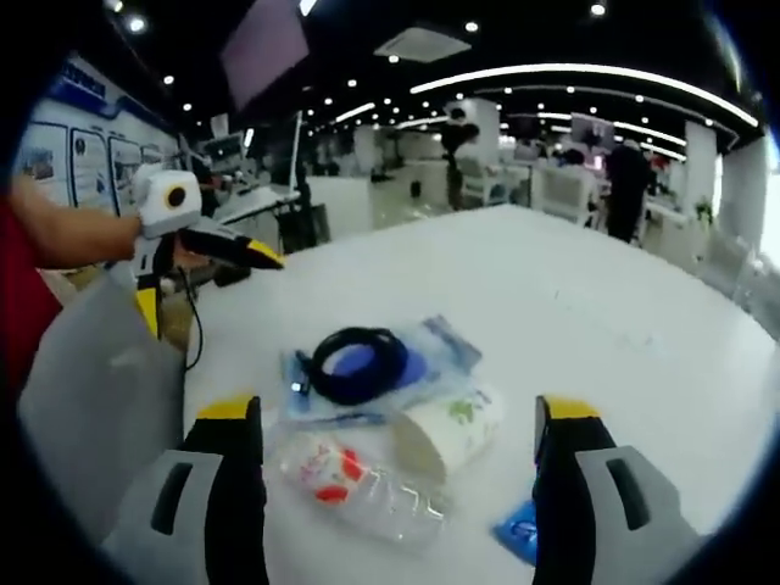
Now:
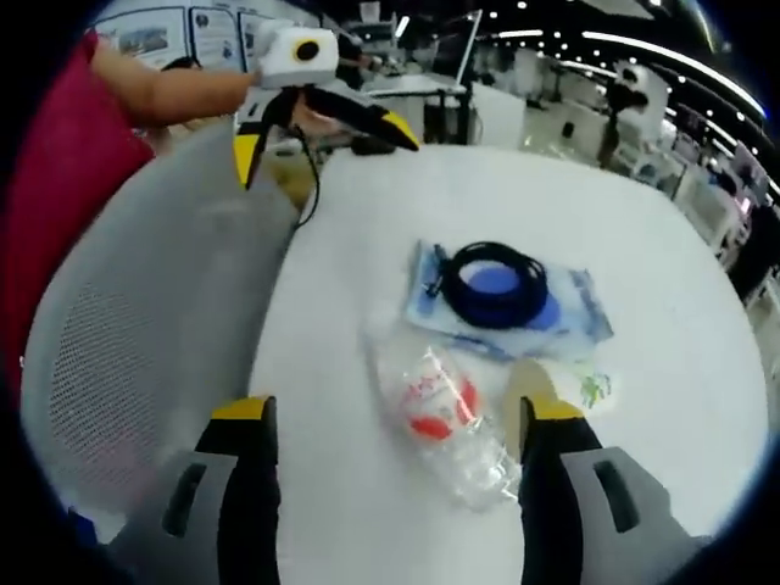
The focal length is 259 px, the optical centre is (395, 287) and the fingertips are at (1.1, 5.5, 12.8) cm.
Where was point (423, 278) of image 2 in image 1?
[292, 382]
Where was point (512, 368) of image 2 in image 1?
[393, 426]
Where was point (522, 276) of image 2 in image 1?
[376, 346]
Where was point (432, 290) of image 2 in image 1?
[303, 389]
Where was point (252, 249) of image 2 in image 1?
[152, 399]
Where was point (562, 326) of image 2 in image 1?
[432, 370]
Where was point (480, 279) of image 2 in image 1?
[342, 365]
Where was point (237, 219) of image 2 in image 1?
[136, 370]
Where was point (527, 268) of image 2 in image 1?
[379, 338]
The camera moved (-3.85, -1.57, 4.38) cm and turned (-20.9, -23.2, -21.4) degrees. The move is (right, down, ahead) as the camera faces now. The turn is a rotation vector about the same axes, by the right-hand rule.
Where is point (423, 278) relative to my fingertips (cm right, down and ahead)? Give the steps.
Same point in image 1: (292, 382)
Lens distortion: too large to triangulate
Estimated depth ≈ 24.8 cm
Right of the camera = (x - centre x) × depth / focal length = (423 - 395) × 24.8 / 259 = 2.7 cm
Down from the camera = (y - centre y) × depth / focal length = (278 - 287) × 24.8 / 259 = -0.9 cm
From the fingertips = (right, down, depth) - fingertips = (2.7, -0.9, 24.8) - (1.1, 5.5, 12.8) = (1.6, -6.4, 12.0) cm
Would the fingertips close on that exact spot? no
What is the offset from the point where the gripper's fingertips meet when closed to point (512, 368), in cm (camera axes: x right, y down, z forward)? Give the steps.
Same point in image 1: (393, 426)
Lens distortion: too large to triangulate
Estimated depth ≈ 17.6 cm
Right of the camera ≈ 8.9 cm
Down from the camera ≈ 6.2 cm
From the fingertips = (right, down, depth) - fingertips = (8.9, 6.2, 17.6) - (1.1, 5.5, 12.8) = (7.8, 0.7, 4.8) cm
Would the fingertips close on that exact spot? no
